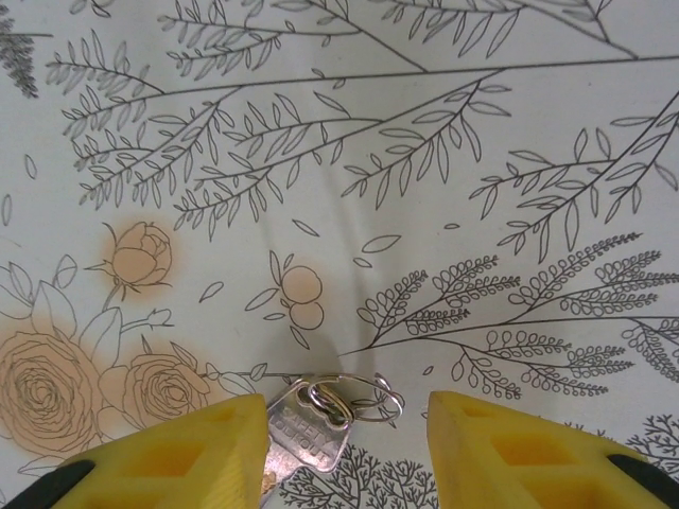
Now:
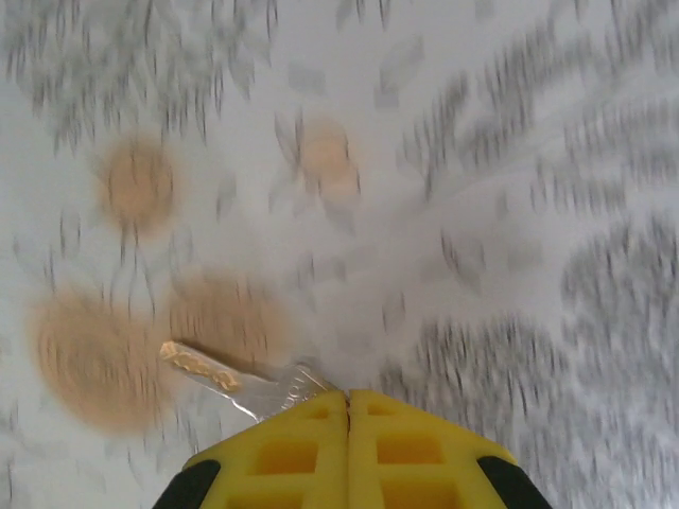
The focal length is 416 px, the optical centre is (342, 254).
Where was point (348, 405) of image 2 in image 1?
on the gripper
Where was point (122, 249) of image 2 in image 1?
[108, 299]
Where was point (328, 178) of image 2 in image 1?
[300, 302]
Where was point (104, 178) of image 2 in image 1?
[114, 238]
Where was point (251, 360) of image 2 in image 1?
hidden
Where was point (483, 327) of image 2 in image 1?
[390, 457]
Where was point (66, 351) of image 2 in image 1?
[20, 367]
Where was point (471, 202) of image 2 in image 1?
[406, 357]
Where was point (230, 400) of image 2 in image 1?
hidden
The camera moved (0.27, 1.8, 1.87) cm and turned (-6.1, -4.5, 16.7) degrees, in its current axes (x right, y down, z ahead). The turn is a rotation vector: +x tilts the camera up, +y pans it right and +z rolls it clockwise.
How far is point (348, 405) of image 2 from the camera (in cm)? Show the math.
In image 1: it moves with the camera, so can't triangulate
Estimated depth ≈ 8.2 cm
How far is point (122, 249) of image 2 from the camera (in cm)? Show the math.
In image 1: (108, 299)
Lens distortion: small
Corrected for the turn = (108, 299) rotated by (6.1, 4.5, -16.7) degrees = (167, 312)
Disparity in y = 312 - 249 = 63 px
Pixels from centre = 312 - 254 = 58 px
Depth = (focal length · move down - pixels from centre · move ahead) / disparity = (416 · 1.8 - 58 · 1.87) / 63 = (748.8 - 108.46) / 63 = 640.34 / 63 = 10.2 cm
